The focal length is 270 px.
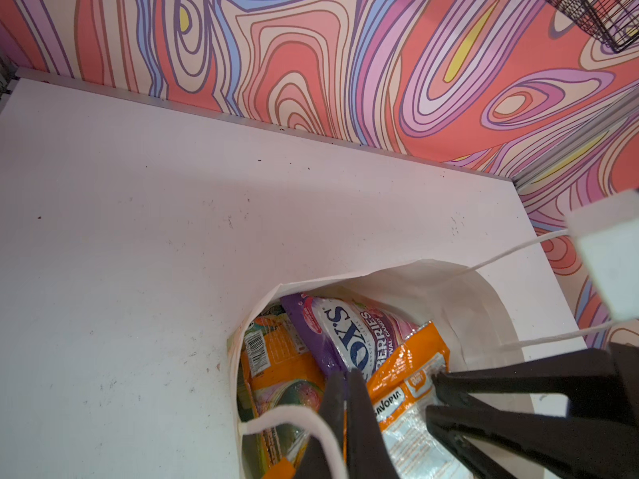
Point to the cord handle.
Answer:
(286, 414)

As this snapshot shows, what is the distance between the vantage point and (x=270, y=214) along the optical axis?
478mm

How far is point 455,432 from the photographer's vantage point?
0.428ft

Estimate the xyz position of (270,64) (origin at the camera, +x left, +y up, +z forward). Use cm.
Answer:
(8.6, 29.6, 48.9)

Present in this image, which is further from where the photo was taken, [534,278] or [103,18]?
[534,278]

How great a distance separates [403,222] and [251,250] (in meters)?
0.319

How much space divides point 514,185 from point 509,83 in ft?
1.253

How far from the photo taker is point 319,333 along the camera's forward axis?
22.1cm

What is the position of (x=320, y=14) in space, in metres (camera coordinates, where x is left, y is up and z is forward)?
(-0.003, 0.340, 0.430)

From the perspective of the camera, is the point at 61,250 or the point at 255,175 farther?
the point at 255,175

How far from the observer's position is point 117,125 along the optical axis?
18.10 inches

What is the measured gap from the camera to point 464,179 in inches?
27.89

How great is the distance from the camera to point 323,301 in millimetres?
242

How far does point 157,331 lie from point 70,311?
0.095m

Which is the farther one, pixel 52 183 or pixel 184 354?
pixel 52 183

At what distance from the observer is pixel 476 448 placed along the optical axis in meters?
0.129

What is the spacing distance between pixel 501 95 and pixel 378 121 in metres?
0.279

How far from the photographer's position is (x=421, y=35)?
46.2 cm
